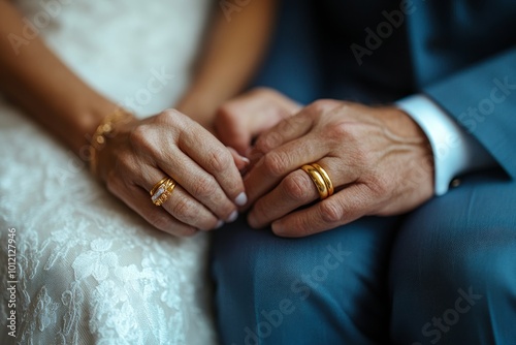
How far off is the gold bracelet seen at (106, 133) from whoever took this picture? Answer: 612 mm.
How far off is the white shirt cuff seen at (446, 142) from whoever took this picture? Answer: 589 mm.
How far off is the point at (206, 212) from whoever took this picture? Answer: 569 mm.
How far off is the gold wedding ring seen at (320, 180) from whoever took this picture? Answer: 550 mm.
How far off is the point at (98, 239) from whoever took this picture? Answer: 552 mm.
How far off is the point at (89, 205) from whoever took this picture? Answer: 586 mm.
